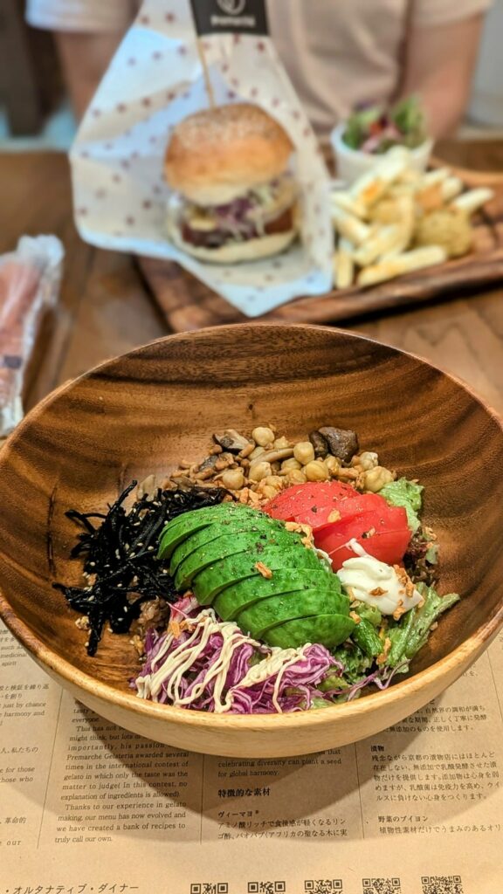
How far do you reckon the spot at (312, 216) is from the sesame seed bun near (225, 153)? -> around 7.6cm
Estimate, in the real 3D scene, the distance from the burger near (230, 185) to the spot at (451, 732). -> around 40.5cm
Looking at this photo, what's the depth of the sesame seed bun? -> around 67.1cm
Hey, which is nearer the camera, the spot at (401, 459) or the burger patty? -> the spot at (401, 459)
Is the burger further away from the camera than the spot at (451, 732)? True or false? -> true
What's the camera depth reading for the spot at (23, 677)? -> around 48.1cm
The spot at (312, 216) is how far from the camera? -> around 69.6cm
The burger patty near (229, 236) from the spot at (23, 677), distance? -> around 35.8cm
